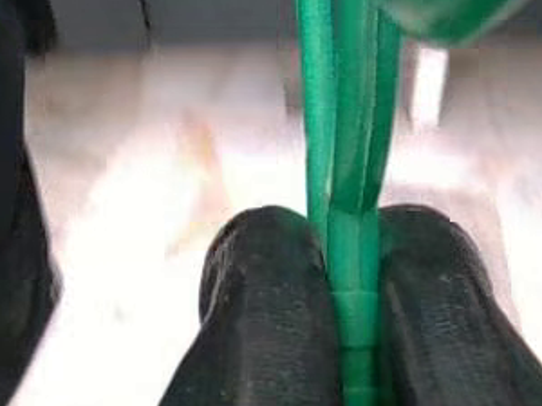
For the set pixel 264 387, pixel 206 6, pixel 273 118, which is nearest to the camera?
pixel 264 387

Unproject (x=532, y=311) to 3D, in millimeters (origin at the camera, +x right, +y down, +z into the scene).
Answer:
(318, 132, 891)

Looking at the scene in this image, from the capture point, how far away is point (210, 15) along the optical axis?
84.4 centimetres

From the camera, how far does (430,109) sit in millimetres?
1062

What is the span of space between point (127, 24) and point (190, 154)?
0.26 meters

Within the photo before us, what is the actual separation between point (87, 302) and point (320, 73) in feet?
2.89

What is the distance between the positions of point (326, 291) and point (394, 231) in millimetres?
14

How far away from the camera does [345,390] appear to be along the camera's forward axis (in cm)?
7.3

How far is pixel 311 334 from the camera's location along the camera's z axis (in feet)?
0.22

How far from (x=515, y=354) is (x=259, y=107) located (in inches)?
41.81

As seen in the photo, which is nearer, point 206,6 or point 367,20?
point 367,20

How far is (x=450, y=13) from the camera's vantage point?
0.196 feet

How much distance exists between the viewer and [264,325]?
0.221 feet

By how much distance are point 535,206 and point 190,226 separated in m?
0.46

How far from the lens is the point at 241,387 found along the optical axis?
61mm

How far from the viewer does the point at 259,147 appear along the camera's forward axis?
3.500 ft

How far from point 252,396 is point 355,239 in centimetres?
2.4

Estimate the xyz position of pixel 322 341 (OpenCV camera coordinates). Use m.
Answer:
(0.005, 0.012, 0.066)

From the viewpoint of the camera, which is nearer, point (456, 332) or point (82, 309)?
point (456, 332)

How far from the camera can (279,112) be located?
1.11m

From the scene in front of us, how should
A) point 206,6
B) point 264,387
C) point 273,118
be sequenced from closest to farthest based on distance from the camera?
1. point 264,387
2. point 206,6
3. point 273,118

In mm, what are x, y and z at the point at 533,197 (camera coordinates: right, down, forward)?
(357, -7, 991)
